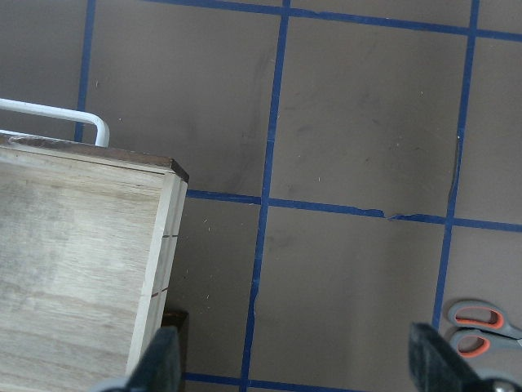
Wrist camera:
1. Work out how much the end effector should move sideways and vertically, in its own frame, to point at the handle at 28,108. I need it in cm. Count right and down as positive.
[-23.9, -12.2]
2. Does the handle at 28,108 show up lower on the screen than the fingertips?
no
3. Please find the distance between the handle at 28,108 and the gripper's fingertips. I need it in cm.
34.3
